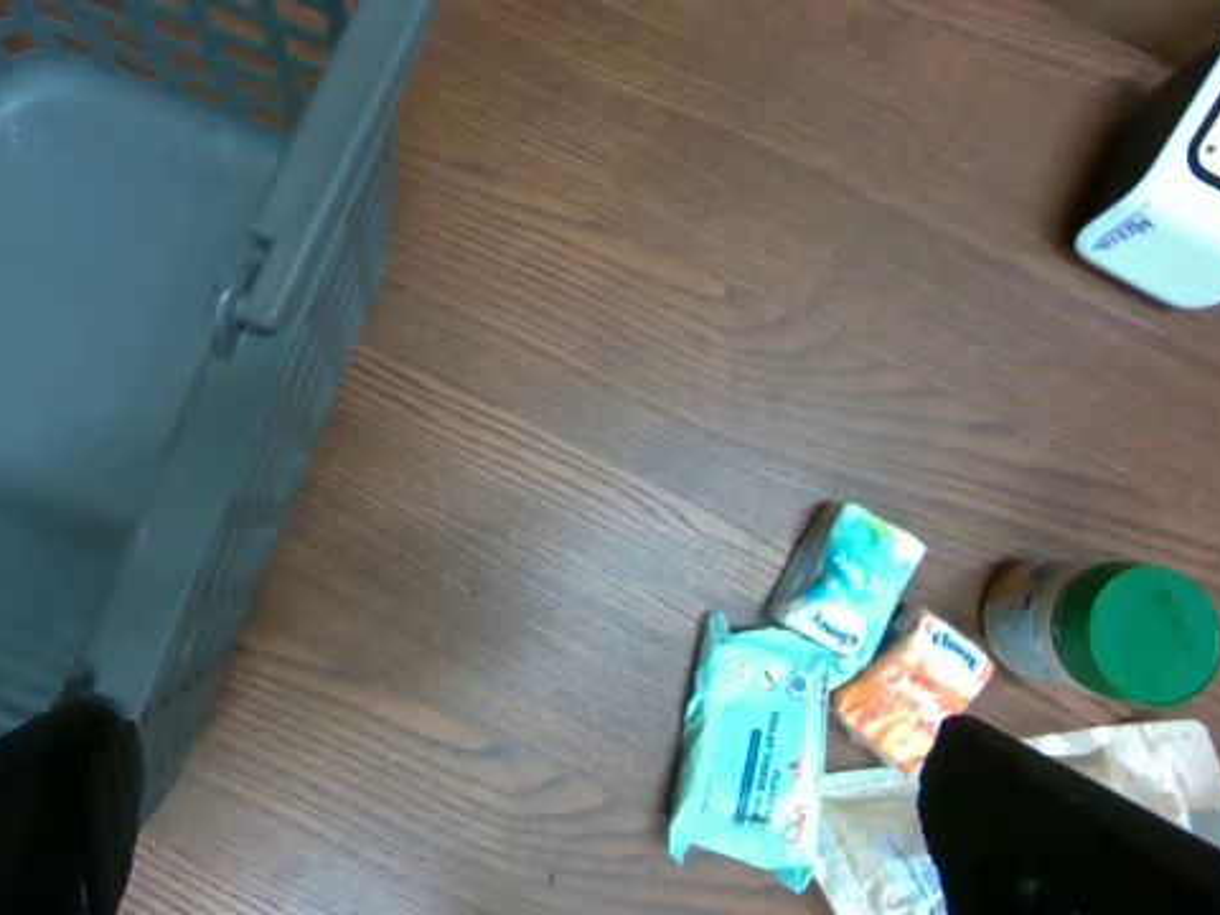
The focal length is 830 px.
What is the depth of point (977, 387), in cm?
47.7
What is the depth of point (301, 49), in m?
0.357
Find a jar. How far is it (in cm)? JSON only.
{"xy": [1106, 626], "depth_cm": 38.0}
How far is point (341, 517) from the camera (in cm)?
44.8
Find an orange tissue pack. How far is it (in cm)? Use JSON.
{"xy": [923, 677], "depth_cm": 42.6}
